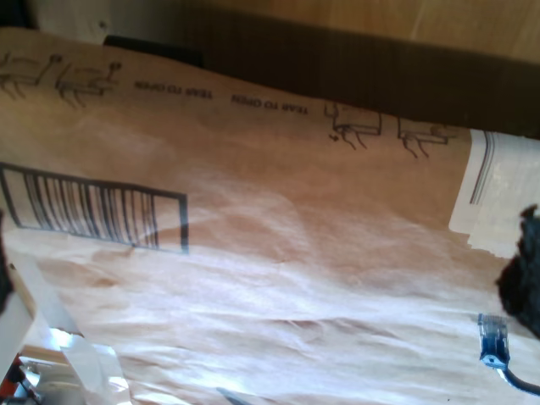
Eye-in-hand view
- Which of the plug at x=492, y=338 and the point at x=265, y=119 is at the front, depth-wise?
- the point at x=265, y=119
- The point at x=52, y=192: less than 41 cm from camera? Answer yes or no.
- yes
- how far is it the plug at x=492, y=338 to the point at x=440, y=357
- 7.3 cm
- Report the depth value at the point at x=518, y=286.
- 12.9 cm
